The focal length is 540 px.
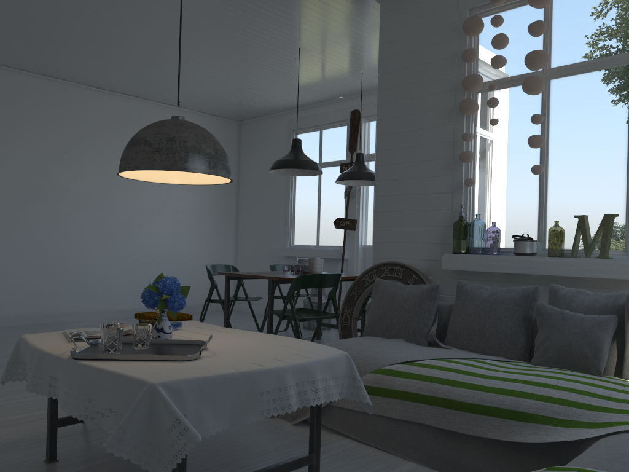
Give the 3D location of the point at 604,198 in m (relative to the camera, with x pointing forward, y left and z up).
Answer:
(3.92, -2.09, 0.34)

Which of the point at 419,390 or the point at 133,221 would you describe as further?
the point at 133,221

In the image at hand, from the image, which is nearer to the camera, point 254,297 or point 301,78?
point 254,297

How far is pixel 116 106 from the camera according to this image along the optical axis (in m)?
8.86

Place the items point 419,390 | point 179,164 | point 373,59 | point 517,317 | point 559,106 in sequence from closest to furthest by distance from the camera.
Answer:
point 179,164 → point 419,390 → point 517,317 → point 559,106 → point 373,59

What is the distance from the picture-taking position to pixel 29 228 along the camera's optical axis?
26.1ft

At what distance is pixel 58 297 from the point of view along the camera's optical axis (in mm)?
8265

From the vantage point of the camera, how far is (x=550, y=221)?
13.7 feet

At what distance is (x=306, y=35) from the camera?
6.26 m

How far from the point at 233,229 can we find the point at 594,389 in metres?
8.39

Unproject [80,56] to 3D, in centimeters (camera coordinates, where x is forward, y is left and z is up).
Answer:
(717, 308, 250)

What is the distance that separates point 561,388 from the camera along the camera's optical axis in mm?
2886

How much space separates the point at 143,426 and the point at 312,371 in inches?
32.0

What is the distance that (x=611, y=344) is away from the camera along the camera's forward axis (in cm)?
326

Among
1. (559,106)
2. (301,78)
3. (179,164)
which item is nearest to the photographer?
(179,164)

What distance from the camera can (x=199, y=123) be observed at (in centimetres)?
1000

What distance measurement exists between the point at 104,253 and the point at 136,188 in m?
1.21

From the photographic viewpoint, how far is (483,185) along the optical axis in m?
4.58

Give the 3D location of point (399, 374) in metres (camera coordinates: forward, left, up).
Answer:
(3.39, -0.53, -0.80)

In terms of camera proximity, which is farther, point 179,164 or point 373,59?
point 373,59

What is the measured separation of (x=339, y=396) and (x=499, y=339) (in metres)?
1.51

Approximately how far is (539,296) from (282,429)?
2167 millimetres

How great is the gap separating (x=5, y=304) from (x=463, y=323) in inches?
263
